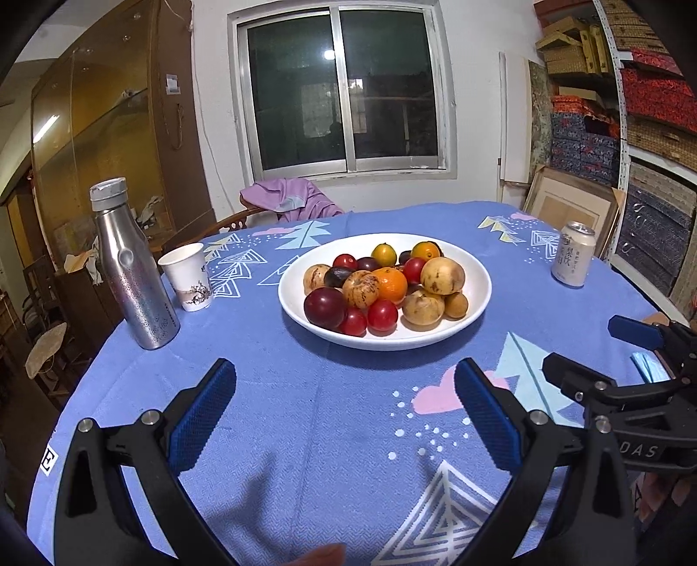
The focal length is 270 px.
Say the depth of pixel (163, 322).
[1] 13.3 centimeters
[2] 28.7 centimeters
[2]
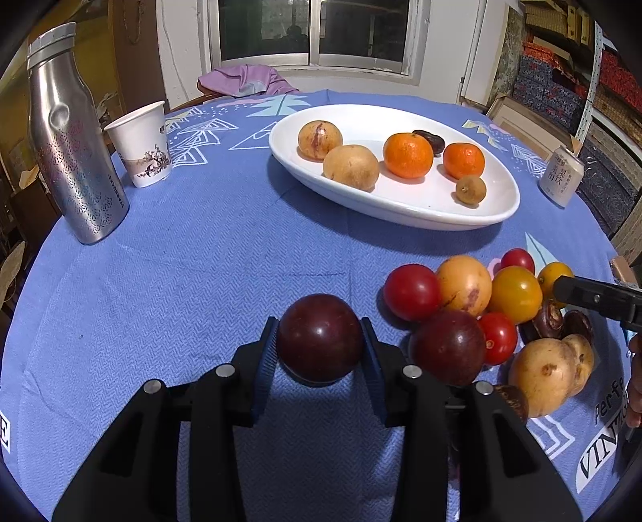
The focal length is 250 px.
Say the depth of pixel (354, 419).
[1] 16.9 centimeters
[2] 10.0 centimeters
[2]
